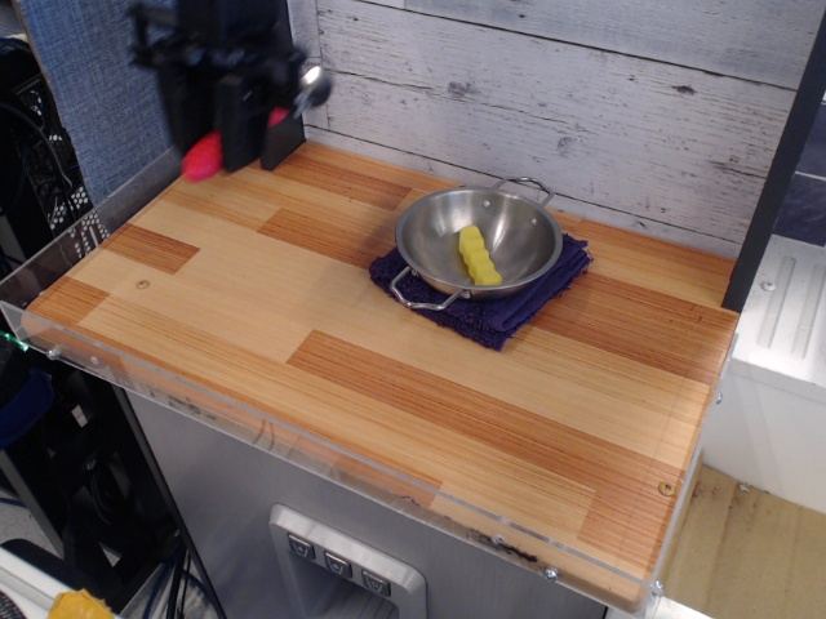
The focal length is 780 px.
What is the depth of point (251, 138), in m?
0.399
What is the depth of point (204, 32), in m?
0.361
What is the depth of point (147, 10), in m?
0.385
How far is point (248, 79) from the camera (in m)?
0.365
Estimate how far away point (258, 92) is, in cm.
37.2
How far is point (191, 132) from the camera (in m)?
0.405
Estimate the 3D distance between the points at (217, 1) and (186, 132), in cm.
7.5
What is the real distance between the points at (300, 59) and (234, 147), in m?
0.057
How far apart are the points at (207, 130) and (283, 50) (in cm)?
8.1
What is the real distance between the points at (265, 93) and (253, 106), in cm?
1.0
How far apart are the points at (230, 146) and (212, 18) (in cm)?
6.0
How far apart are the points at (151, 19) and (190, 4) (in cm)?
3.0
